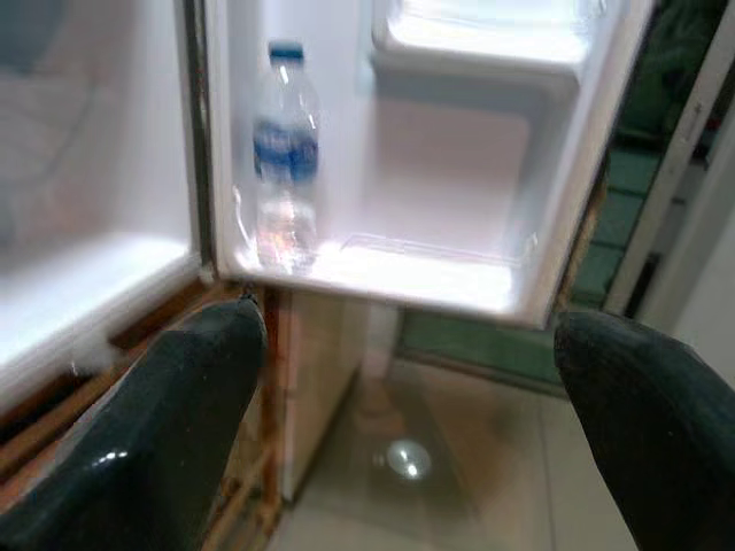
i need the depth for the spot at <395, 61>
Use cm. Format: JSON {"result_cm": 42.5}
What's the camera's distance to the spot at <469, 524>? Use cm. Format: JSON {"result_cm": 90.8}
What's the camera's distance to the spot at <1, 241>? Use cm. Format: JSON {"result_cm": 50.4}
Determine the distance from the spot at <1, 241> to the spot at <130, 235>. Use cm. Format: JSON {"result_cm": 12.7}
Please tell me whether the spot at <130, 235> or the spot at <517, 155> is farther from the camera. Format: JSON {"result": "spot at <130, 235>"}
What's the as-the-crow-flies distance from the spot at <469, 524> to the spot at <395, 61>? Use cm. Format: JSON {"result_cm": 85.1}
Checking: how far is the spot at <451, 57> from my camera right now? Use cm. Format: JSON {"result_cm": 39.8}
